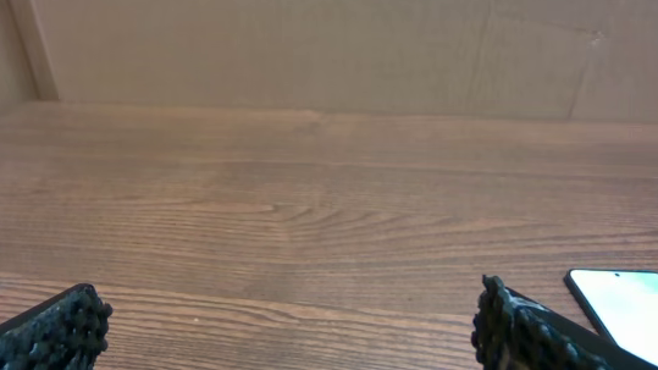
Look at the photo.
Along the approach axis only, how far from the fingertips to the phone near (x=630, y=301) (inches)? Format: JSON Answer: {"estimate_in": 5.7}
How far across, left or right, is the phone near (x=630, y=301) from the jaws (inches)? Format: JSON Use signs: + is left. Answer: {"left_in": -9.7}
